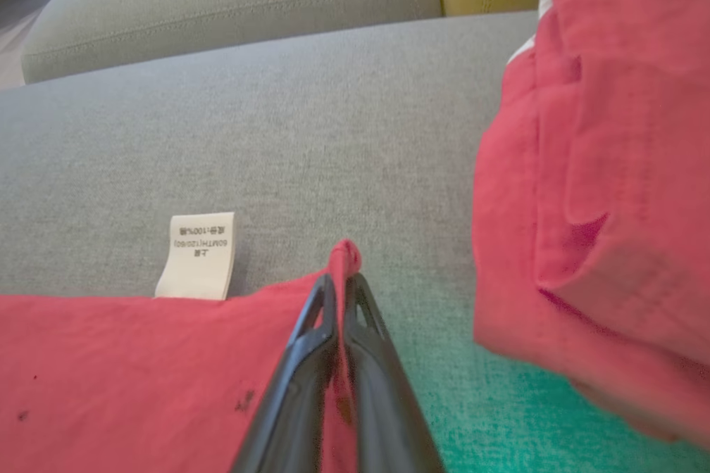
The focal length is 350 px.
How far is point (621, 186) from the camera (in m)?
0.079
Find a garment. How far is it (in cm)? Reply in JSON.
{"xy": [631, 181], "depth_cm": 7.9}
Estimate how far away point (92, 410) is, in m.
0.104
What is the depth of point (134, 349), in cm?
11.4
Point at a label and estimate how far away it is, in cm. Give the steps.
Pixel: (196, 276)
Opposite edges: (193, 297), (197, 214)
Span in pixels = √((197 − 193)² + (297 − 214)²) = 83 px
Physical span ≈ 3.1 cm
Distance = focal length × physical span ÷ span in pixels = 350 × 3.1 ÷ 83 = 13.1 cm
